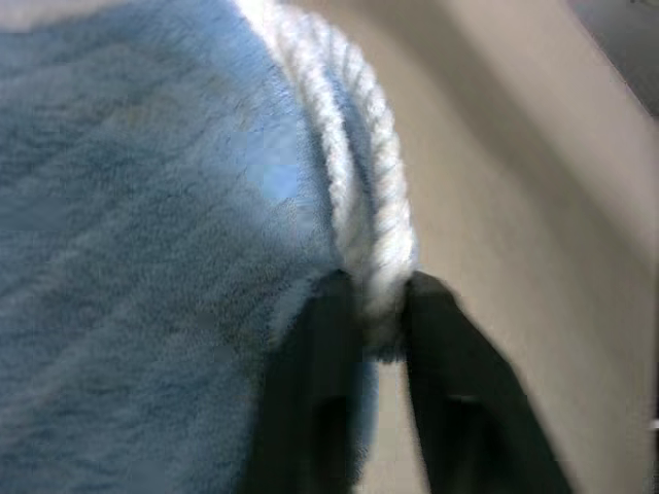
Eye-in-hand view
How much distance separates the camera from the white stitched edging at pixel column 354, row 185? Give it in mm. 96
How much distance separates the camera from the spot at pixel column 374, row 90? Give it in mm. 108
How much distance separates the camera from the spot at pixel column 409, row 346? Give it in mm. 78
